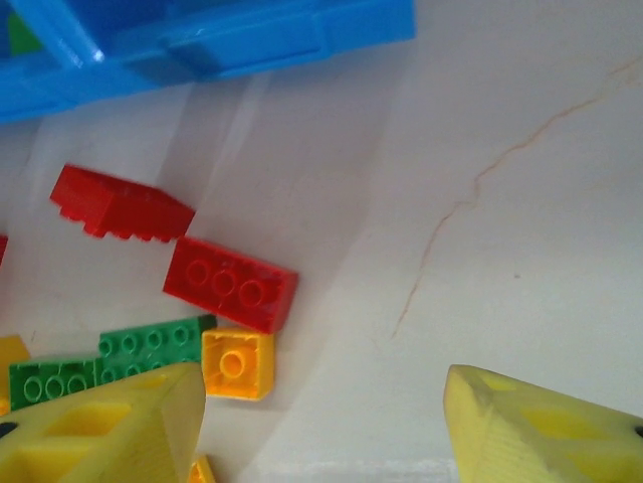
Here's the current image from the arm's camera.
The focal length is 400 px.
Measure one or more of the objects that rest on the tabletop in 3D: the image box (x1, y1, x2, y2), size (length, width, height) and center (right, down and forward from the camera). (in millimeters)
red toy brick: [50, 164, 195, 243]; [33, 25, 63]; [-96, -18, 202] mm
red toy brick: [163, 236, 298, 334]; [65, 33, 22]; [-45, 22, 208] mm

